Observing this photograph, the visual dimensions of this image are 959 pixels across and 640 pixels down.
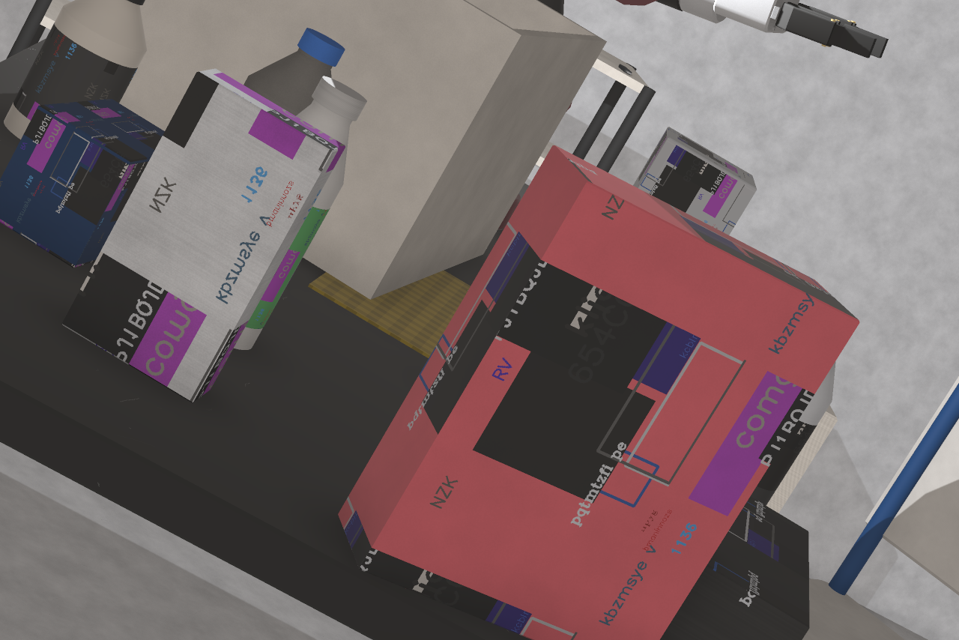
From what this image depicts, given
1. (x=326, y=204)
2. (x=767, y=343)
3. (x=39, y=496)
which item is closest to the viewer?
(x=767, y=343)

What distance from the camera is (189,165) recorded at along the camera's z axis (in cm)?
110.4

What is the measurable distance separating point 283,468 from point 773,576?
273 mm

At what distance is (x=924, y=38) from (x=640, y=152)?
665 millimetres

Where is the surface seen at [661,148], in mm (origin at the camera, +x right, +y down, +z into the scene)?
(126, -119, 1463)

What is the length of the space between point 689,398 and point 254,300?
0.24 m

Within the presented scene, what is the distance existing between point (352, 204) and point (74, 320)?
42.1 centimetres

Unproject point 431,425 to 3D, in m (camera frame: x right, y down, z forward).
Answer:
(-0.024, 0.052, 1.029)

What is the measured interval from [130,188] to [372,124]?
0.30m

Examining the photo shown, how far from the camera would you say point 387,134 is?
1.51 m

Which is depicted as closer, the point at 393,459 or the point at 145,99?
the point at 393,459

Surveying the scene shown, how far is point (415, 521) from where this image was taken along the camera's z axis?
1032 mm

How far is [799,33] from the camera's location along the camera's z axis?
2.03 meters

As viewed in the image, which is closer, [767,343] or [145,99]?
[767,343]

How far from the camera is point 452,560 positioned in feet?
3.43

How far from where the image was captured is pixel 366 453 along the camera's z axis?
1.21 m

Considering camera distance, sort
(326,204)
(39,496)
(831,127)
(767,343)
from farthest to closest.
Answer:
(831,127)
(39,496)
(326,204)
(767,343)

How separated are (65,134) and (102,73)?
0.670ft

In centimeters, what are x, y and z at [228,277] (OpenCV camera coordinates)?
(-13.2, -2.2, 111.1)

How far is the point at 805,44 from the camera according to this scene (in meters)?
4.57

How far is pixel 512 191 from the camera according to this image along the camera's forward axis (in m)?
1.84

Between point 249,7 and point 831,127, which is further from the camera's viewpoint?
point 831,127

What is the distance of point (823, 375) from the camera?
3.467ft
